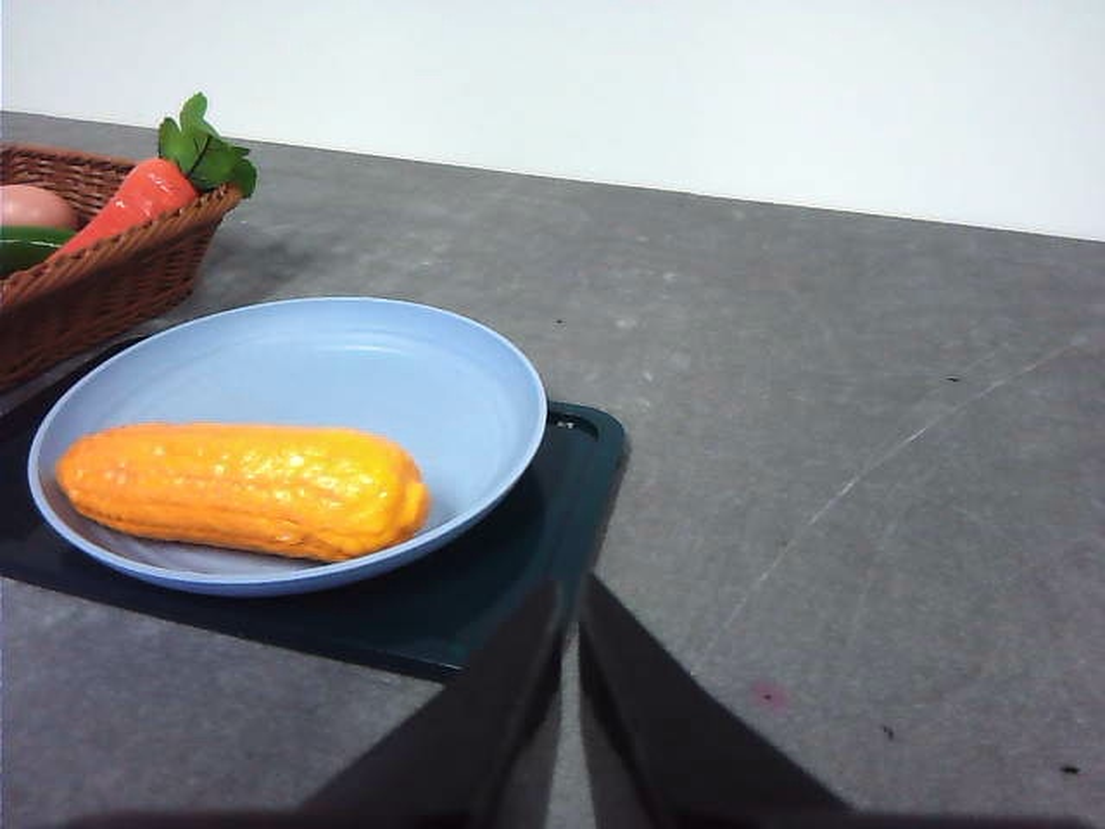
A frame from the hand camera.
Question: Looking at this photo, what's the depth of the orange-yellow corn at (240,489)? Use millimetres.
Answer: 263 mm

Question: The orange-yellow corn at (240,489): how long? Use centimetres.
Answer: 13 cm

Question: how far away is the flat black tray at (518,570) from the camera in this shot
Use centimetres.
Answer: 29 cm

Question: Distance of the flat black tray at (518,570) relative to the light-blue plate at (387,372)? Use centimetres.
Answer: 15 cm

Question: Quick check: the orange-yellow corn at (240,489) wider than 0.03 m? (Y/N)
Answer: Y

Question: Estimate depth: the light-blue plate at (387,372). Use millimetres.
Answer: 390 mm

